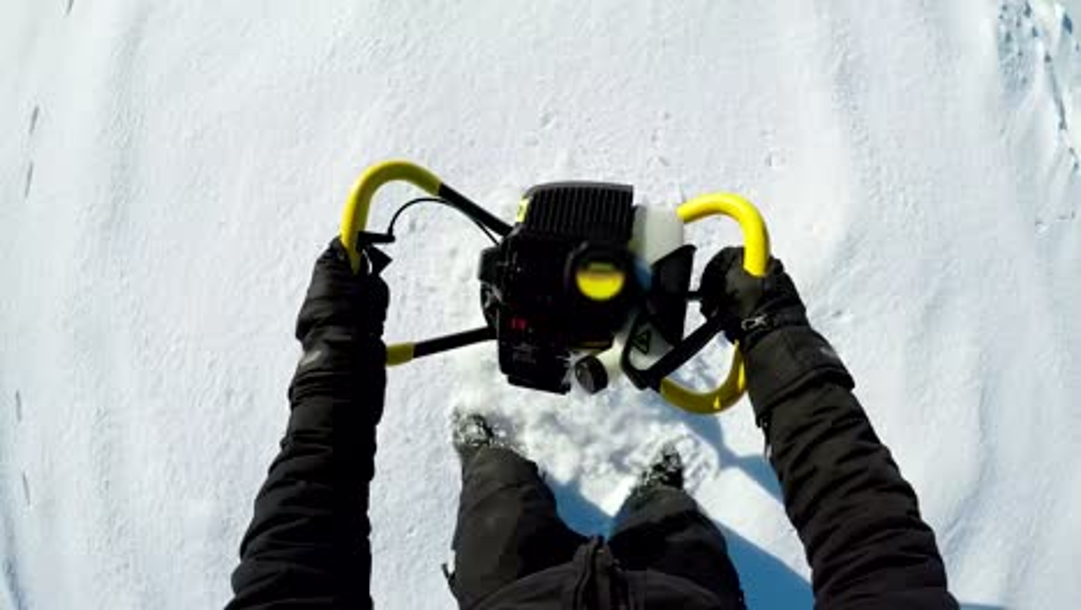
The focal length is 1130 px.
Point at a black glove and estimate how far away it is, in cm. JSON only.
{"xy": [768, 331], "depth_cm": 136.1}
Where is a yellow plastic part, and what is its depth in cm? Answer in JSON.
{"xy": [751, 266], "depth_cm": 140.2}
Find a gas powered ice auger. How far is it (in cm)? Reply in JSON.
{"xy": [578, 283], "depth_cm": 136.3}
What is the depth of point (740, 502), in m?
1.903
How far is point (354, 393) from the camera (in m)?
1.369
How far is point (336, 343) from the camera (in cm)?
137.4
